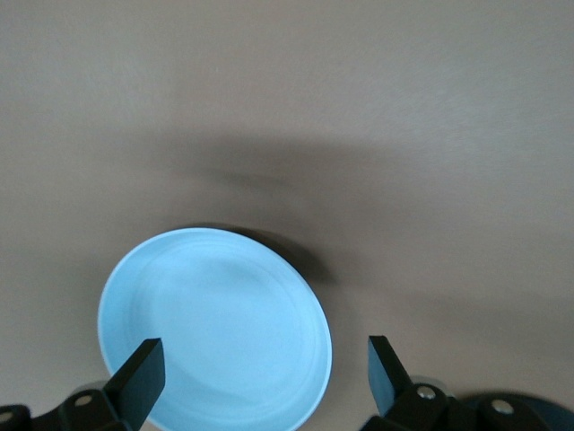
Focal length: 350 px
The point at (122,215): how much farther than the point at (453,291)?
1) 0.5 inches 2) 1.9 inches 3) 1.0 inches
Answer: 2
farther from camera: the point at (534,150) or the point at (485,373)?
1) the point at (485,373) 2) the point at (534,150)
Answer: 1
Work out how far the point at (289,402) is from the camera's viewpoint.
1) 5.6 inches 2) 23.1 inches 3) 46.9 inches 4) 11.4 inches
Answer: 4
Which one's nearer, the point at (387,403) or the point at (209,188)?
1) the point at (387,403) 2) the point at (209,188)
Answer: 1
